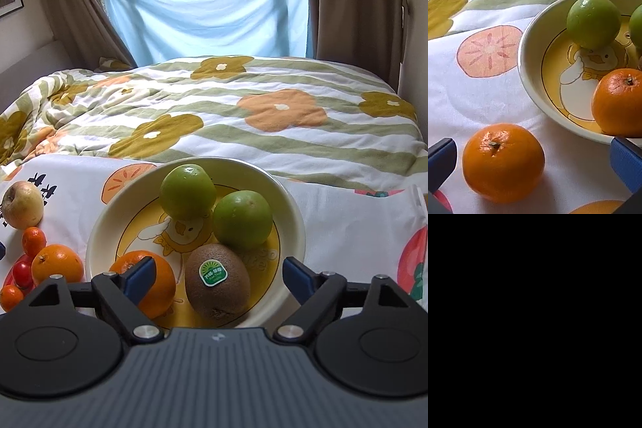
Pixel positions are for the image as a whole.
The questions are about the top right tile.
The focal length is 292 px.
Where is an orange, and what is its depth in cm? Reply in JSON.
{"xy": [504, 163], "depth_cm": 18.9}
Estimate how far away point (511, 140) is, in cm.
19.7
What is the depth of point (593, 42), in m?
0.280
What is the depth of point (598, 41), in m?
0.279
